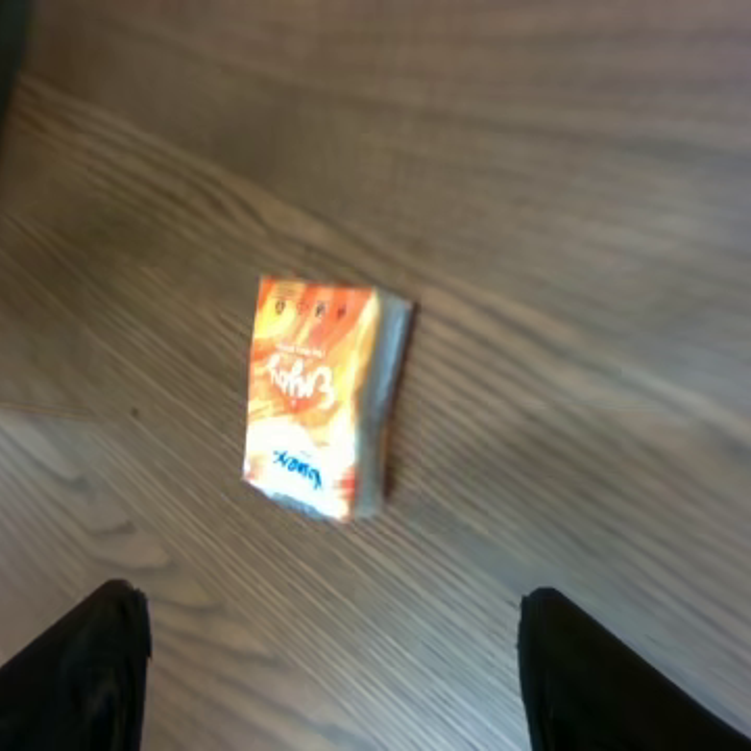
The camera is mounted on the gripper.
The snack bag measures 5.0cm across.
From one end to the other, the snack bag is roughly 7.4cm.
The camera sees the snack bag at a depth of 21.7cm.
